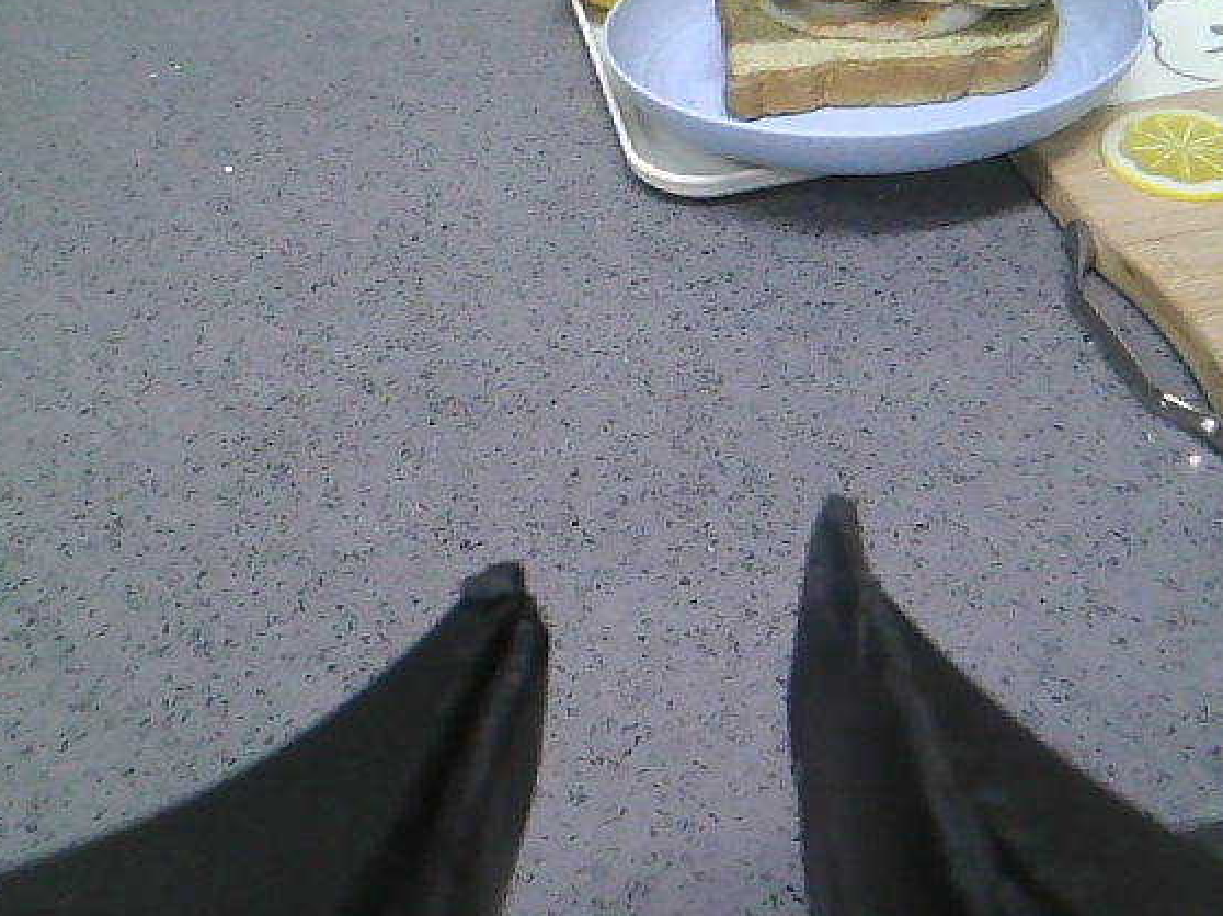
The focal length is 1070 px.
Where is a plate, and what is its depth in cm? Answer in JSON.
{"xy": [665, 53], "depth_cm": 48.9}
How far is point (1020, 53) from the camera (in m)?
0.430
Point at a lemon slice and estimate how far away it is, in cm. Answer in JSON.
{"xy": [1175, 152], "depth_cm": 41.0}
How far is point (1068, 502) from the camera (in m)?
0.323
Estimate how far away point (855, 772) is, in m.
0.098
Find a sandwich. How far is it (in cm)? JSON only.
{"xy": [844, 14], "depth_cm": 44.5}
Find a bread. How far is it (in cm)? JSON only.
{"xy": [781, 73], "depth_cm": 43.2}
